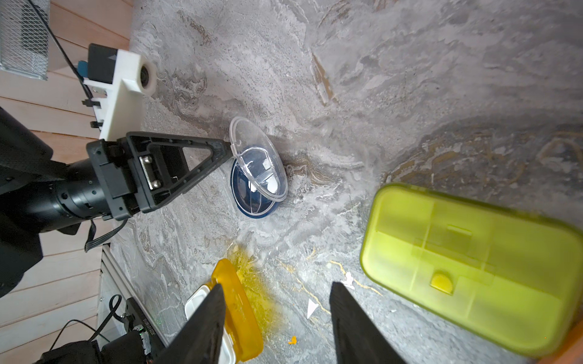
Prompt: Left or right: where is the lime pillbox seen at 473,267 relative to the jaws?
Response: right

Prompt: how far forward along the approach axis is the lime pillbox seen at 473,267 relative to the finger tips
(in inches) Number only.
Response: 0.8

